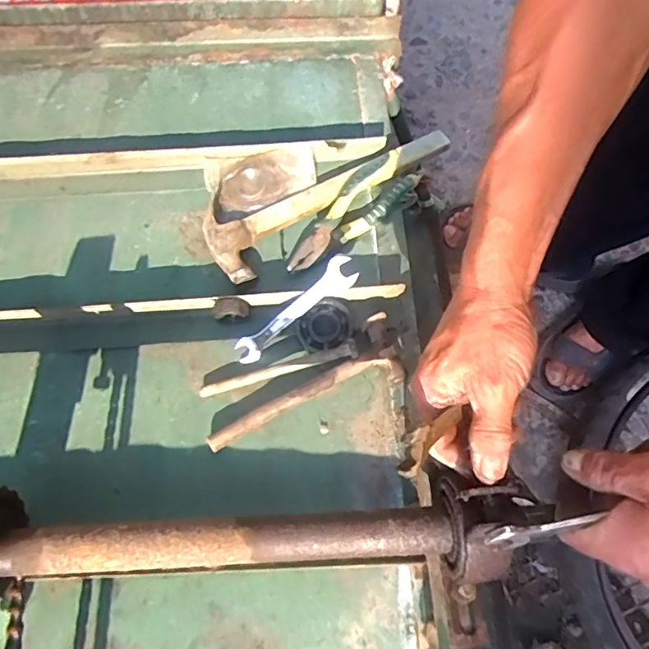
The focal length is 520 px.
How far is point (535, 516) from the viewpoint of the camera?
355 millimetres

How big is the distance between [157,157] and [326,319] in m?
0.30

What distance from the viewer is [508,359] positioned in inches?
12.23

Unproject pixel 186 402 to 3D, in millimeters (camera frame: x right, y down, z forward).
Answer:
(-142, 80, 538)

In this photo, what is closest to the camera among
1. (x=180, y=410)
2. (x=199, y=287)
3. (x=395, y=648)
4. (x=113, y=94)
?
(x=395, y=648)

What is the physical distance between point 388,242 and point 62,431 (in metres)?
0.40

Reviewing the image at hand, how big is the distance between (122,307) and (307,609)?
1.131 feet

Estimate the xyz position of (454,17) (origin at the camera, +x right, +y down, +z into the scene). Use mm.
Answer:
(260, -612, 1042)

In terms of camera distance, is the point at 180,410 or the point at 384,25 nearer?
the point at 180,410

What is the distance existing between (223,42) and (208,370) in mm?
484

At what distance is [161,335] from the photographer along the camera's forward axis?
0.56 metres

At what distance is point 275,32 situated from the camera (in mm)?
732

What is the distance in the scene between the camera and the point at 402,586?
0.47m

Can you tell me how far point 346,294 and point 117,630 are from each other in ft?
1.22

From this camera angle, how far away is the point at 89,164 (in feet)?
2.10

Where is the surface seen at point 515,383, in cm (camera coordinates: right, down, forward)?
(11.4, 3.5, 31.1)

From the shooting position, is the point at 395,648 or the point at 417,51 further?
the point at 417,51

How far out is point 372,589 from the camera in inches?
18.28

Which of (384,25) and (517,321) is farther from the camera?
(384,25)

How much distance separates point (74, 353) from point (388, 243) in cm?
36.6

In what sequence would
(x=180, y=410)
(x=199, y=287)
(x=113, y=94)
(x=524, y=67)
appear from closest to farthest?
1. (x=524, y=67)
2. (x=180, y=410)
3. (x=199, y=287)
4. (x=113, y=94)

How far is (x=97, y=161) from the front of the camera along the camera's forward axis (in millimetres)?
637

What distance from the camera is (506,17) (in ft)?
3.47
